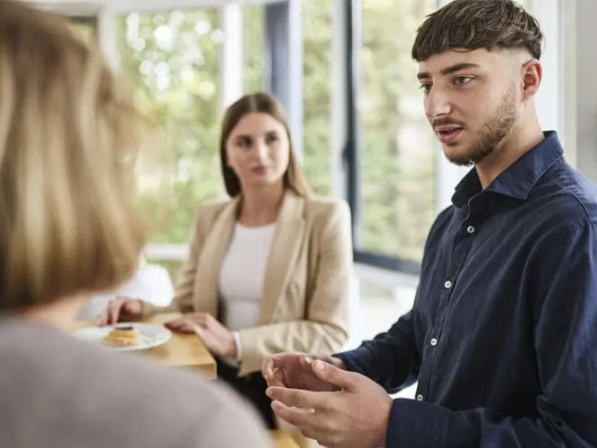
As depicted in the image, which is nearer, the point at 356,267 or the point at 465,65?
the point at 465,65

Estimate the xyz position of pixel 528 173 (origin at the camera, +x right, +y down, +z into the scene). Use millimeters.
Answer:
(391, -86, 1127)

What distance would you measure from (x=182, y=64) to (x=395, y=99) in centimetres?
132

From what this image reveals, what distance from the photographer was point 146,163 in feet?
1.90

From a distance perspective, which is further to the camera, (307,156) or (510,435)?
(307,156)

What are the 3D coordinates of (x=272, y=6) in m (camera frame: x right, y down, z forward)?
(-0.13, -1.10, 3.37)

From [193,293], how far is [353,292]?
855 millimetres

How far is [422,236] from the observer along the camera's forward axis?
8.83 ft

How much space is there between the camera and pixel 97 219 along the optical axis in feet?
1.64

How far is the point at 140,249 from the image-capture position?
562 mm

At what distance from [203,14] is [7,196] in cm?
326

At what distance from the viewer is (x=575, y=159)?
149 centimetres

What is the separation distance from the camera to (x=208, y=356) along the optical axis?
1.71 metres

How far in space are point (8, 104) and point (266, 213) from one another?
189 centimetres

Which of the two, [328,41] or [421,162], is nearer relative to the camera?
[421,162]

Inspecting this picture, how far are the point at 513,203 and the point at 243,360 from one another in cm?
112

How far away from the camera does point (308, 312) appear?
221cm

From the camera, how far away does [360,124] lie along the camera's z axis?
3.13 m

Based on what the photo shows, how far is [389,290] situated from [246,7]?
168 cm

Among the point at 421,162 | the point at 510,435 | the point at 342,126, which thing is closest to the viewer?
the point at 510,435

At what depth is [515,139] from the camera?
121 cm

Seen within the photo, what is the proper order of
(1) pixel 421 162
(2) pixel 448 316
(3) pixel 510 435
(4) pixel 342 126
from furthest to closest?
(4) pixel 342 126, (1) pixel 421 162, (2) pixel 448 316, (3) pixel 510 435

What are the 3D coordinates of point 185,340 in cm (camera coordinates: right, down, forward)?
(-32, 33, 188)
